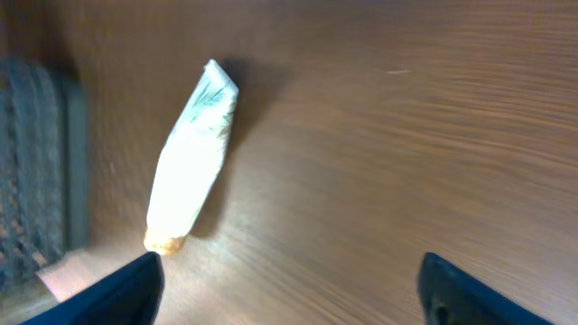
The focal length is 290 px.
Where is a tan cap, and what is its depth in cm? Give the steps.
Position in the image: (163, 245)
Opposite edges: (145, 240), (181, 246)
Size in the image = √((181 − 145)² + (246 − 240)²) = 36 px
True size ≈ 4.1 cm
Depth = focal length × true size ÷ size in the image = 290 × 4.1 ÷ 36 = 33.0 cm
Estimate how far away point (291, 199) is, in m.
0.274
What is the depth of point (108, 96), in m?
0.443
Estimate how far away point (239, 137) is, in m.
0.302
